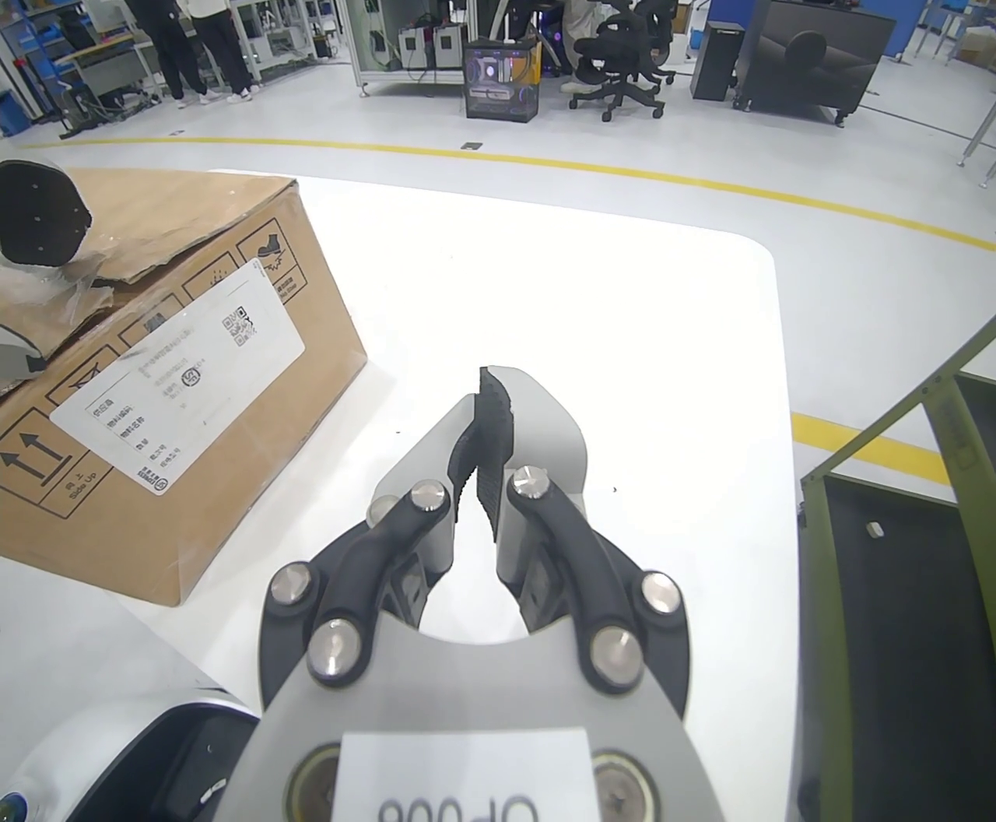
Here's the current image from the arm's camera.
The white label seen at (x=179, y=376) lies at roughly 19 centimetres from the camera.
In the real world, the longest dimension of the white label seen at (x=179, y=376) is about 12 centimetres.
